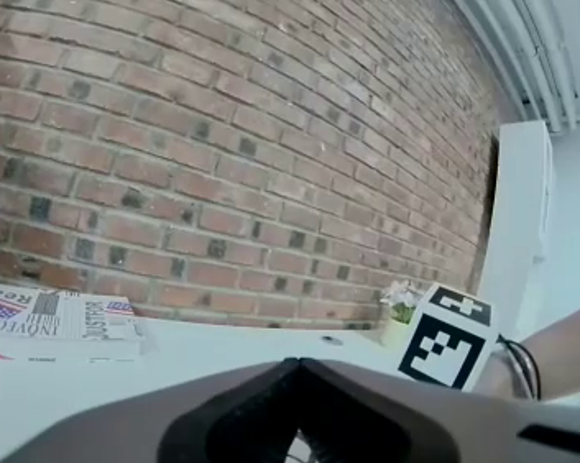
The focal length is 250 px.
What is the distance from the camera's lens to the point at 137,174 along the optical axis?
1.417 ft

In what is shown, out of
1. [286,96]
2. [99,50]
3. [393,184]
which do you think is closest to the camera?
[99,50]

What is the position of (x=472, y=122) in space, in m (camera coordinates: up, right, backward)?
(0.579, 0.957, -1.066)

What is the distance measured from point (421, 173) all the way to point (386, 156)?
0.677 ft

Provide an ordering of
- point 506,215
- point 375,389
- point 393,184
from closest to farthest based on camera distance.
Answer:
point 375,389 → point 393,184 → point 506,215

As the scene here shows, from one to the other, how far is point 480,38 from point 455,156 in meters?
1.131

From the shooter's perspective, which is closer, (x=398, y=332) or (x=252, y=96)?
(x=252, y=96)

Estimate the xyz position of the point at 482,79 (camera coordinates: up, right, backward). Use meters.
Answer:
(0.937, 1.173, -1.146)

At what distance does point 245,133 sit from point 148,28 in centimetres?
31.9

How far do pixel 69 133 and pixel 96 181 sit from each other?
108 millimetres

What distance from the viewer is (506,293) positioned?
985 mm

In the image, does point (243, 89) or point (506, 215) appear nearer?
point (243, 89)

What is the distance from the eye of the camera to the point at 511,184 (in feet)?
3.483

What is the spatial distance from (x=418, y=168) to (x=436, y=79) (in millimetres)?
449

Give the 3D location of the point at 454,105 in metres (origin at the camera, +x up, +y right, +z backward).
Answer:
(0.593, 0.767, -0.961)

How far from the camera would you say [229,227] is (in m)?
0.534

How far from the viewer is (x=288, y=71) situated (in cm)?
55.9

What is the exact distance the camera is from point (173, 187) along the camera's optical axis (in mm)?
469

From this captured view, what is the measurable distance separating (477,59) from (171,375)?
1992 millimetres

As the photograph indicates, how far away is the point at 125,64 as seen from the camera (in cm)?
38.8

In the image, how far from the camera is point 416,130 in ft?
2.696

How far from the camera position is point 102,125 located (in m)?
0.387

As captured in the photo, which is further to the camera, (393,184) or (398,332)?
(393,184)
